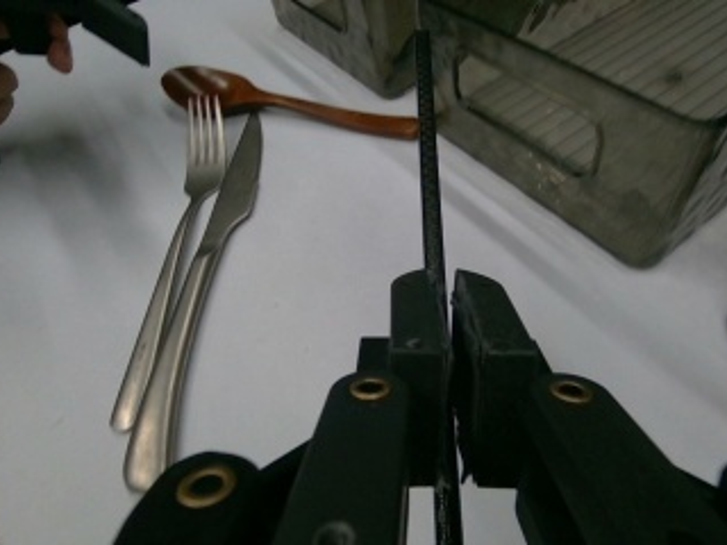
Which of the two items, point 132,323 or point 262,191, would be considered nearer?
point 132,323

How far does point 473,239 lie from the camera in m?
0.229

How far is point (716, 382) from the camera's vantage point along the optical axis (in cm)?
16.7

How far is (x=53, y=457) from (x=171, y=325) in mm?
67

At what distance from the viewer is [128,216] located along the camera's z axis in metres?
0.286

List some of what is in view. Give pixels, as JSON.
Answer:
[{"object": "chopstick", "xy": [428, 160]}]

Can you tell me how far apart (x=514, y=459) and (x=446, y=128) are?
0.222 meters

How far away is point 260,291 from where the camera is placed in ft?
0.770

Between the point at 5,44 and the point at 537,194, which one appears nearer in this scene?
the point at 537,194

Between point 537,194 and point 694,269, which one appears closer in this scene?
point 694,269

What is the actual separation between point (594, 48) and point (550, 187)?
0.482 feet

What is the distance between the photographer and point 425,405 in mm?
75

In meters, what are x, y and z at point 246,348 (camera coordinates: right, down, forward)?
(-0.050, 0.033, 0.217)

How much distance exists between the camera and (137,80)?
0.376m

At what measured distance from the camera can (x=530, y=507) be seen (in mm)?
68

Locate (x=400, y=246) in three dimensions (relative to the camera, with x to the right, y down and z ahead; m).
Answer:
(0.018, -0.012, 0.235)

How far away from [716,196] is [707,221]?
0.022 meters

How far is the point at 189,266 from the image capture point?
25.2 cm
